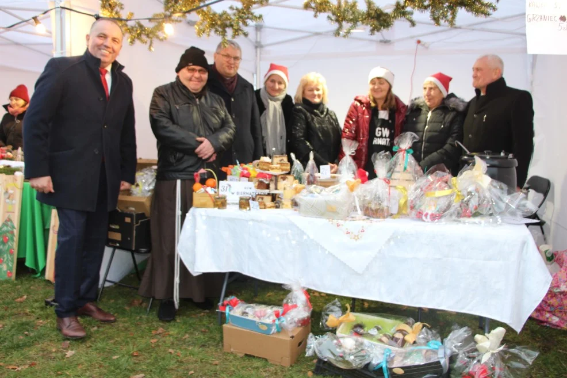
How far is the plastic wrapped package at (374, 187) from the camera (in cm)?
248.2
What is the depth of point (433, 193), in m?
2.40
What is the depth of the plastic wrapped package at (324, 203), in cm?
247.5
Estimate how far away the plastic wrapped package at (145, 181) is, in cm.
352.9
